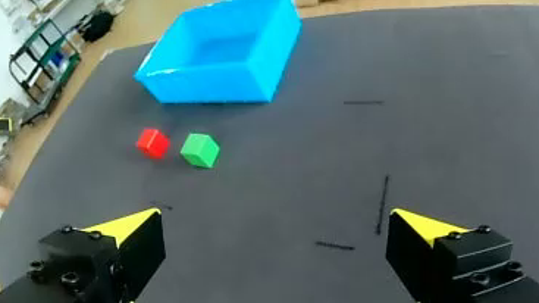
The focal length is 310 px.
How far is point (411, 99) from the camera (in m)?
0.32
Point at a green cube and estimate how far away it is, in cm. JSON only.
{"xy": [200, 149], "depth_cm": 35.7}
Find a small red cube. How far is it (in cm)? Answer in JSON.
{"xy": [153, 143], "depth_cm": 40.5}
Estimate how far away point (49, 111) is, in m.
2.66
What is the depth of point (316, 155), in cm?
32.6
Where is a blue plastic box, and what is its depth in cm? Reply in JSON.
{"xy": [219, 46], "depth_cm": 54.5}
